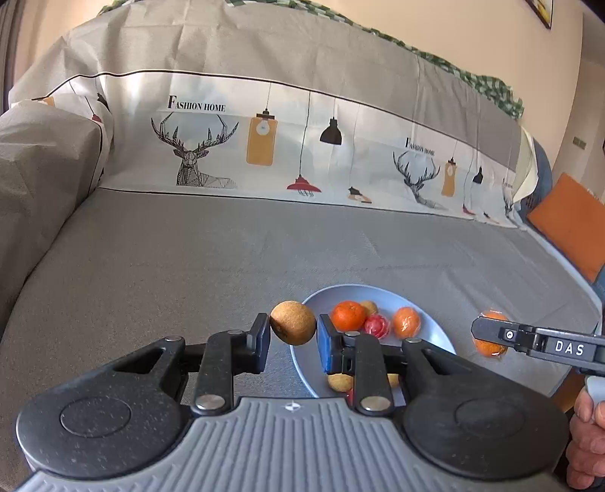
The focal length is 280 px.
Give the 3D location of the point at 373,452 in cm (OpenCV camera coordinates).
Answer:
(1.6, 4.0, 4.5)

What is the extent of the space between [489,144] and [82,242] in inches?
47.71

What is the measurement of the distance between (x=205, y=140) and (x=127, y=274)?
1.233 feet

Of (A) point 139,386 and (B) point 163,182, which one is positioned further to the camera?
(B) point 163,182

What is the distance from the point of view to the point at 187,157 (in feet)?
1.789

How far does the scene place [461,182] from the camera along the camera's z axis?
82.1cm

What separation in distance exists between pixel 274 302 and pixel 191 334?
4.32 inches

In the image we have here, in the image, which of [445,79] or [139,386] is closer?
[139,386]

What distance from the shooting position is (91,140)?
31.9 cm

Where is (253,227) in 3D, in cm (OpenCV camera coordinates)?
(-6.8, -4.2, 45.6)

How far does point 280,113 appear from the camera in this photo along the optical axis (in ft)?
1.912

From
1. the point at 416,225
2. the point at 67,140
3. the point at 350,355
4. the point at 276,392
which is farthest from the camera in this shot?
the point at 416,225

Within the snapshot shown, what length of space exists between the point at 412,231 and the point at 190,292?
0.478 metres

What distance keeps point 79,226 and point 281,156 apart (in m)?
0.451

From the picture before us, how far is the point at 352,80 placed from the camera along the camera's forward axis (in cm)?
59.8

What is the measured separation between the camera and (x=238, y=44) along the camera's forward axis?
0.487 metres

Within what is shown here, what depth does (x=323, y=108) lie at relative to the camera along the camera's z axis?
1.991 feet

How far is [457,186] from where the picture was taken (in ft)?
2.696

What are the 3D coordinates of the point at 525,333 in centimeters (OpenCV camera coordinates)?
(16.6, 5.8, 14.6)

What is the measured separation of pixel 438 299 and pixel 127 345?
0.432 meters

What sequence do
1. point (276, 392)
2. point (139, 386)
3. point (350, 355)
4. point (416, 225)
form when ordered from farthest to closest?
point (416, 225) → point (276, 392) → point (350, 355) → point (139, 386)

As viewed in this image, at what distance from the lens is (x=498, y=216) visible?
938mm

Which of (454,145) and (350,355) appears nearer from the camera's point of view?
(350,355)
